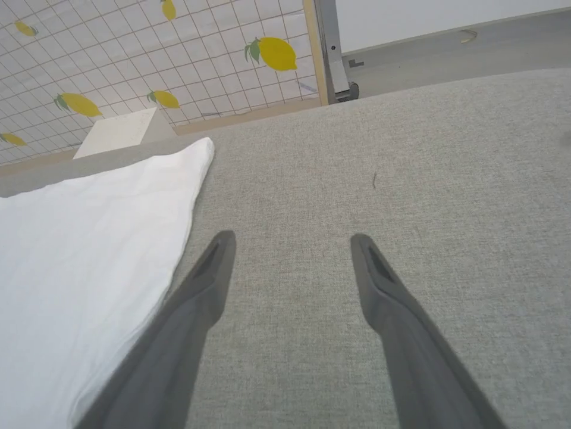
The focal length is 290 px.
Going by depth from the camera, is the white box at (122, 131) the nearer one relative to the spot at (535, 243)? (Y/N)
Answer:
N.
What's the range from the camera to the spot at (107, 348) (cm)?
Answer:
18 cm.
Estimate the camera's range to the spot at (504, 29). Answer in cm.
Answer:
84 cm.
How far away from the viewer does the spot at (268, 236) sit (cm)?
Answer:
21 cm.
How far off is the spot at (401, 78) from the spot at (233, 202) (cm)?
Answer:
84 cm.
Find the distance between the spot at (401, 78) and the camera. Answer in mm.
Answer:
869 mm.
